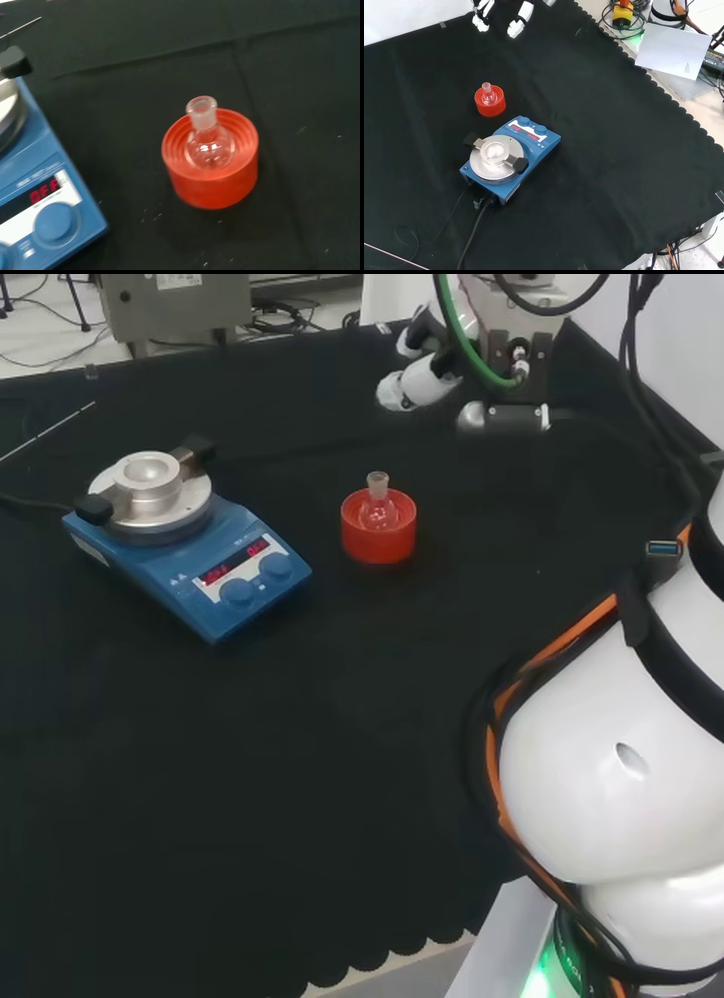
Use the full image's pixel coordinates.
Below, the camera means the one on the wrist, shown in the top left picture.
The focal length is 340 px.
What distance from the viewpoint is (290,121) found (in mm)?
405

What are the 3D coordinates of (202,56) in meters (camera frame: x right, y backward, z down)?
(0.031, -0.520, -0.119)

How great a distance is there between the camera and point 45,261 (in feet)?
1.002

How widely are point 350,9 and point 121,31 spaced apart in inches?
14.85

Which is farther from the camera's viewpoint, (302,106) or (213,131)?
(302,106)

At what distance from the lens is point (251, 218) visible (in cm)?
33.1

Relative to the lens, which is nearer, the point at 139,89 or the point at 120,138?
the point at 120,138

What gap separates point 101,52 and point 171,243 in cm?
36.8

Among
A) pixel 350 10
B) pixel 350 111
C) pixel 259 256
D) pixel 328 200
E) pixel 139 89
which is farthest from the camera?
pixel 350 10

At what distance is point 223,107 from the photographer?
1.440 ft

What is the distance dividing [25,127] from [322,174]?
319mm

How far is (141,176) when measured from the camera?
38.7 cm

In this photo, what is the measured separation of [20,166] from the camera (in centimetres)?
34.9

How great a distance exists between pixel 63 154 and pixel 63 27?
0.392m

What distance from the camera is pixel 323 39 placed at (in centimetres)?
50.1

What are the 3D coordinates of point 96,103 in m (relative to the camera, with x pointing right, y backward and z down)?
(-0.120, -0.487, -0.045)

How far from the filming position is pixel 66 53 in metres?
0.592
